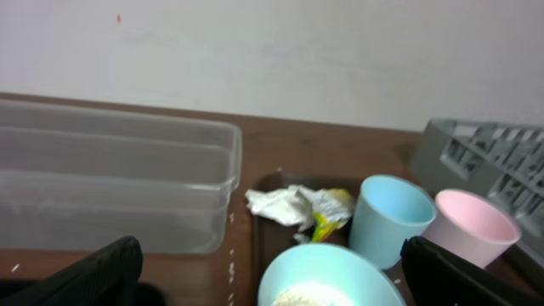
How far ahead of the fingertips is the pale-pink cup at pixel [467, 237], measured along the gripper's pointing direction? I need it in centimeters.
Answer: about 13 cm
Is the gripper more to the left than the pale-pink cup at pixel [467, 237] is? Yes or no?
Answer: yes
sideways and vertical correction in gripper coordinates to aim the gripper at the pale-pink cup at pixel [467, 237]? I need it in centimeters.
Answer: 18 cm to the right, then 11 cm down
